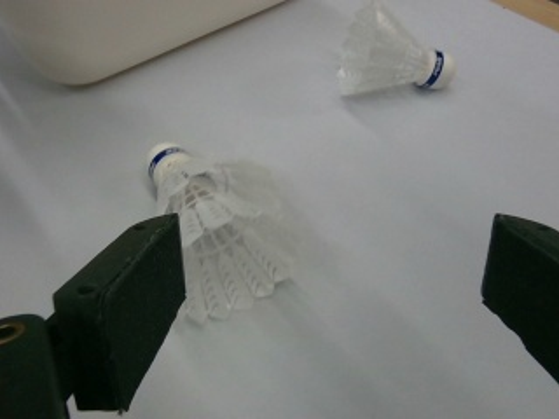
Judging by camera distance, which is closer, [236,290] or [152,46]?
[236,290]

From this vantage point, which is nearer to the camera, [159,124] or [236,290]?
[236,290]

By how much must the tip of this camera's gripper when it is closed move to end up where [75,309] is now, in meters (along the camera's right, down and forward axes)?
(-0.048, 0.010, -0.048)

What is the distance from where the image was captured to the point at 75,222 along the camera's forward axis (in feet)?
0.709

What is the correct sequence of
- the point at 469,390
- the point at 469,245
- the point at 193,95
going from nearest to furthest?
1. the point at 469,390
2. the point at 469,245
3. the point at 193,95

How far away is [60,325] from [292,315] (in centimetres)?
13.1

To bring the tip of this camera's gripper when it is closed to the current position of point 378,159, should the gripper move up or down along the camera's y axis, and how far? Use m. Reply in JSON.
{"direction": "up", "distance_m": 0.038}

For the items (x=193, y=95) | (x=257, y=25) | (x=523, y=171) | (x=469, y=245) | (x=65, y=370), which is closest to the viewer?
(x=65, y=370)

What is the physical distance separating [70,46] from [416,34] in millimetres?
265

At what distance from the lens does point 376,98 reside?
0.895 feet

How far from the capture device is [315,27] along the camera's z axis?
324 millimetres

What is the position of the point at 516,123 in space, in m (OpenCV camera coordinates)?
(0.167, -0.061, 0.258)

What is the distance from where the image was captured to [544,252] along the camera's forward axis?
7.6 centimetres

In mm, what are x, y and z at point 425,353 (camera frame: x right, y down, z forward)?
(68, 67, 173)

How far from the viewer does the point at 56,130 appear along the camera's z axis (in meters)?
0.257

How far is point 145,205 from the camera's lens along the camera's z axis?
222mm

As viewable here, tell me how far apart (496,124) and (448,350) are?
167 millimetres

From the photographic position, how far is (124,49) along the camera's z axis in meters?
0.271

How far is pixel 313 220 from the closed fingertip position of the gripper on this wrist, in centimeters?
10.3

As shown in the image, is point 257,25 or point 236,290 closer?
point 236,290

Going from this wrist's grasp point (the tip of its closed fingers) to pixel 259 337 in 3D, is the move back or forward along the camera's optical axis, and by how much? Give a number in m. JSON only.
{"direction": "forward", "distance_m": 0.067}

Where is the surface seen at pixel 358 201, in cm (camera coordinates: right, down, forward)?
(4.7, -0.5, 22.2)

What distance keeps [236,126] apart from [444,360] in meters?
0.185

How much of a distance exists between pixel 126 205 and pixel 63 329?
6.57 inches

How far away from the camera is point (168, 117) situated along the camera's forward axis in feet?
0.861

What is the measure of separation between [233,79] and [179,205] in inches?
5.64

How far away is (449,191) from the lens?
0.225m
